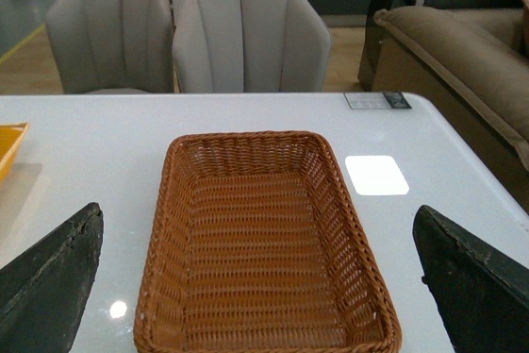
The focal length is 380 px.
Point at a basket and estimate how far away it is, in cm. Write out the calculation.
Position in the image: (261, 263)
Edge pixels: (150, 242), (367, 242)
Span in the image = 367 - 150 = 217 px
Actual span ≈ 24.4 cm
Distance from the camera = focal length · actual span / span in the image = 380 · 24.4 / 217 = 42.7 cm
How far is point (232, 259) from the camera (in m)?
0.471
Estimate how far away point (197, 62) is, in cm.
105.3
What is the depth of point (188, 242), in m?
0.486
